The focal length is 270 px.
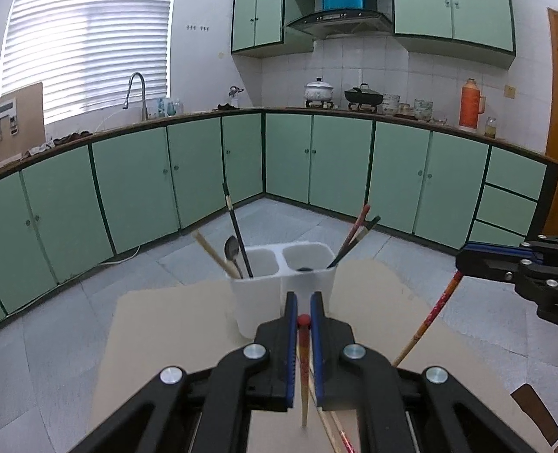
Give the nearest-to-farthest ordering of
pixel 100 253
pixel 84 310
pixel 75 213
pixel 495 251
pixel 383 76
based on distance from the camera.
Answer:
pixel 495 251 < pixel 84 310 < pixel 75 213 < pixel 100 253 < pixel 383 76

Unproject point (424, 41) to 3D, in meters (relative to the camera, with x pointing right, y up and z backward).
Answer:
(0.876, 1.190, -1.195)

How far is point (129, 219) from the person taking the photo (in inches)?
55.32

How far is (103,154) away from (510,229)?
230.7 cm

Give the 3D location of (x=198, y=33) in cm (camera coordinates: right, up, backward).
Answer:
(-74.1, 167.9, -180.8)

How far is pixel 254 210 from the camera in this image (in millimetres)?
2089

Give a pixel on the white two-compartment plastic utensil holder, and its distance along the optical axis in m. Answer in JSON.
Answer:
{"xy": [258, 299], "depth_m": 0.338}

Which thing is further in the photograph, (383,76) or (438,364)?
(383,76)

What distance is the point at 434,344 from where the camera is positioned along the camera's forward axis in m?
0.333

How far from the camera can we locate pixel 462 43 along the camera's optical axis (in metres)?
0.995

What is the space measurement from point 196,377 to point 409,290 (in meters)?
0.478

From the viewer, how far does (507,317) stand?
0.900 meters

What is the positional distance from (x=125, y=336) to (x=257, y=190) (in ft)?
6.377

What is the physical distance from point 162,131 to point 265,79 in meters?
1.604

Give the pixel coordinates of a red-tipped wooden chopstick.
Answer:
[304, 379]

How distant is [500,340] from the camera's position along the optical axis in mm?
794

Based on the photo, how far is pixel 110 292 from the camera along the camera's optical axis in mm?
1174

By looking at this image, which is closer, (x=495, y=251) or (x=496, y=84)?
(x=495, y=251)

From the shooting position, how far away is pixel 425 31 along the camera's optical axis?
3.609 ft
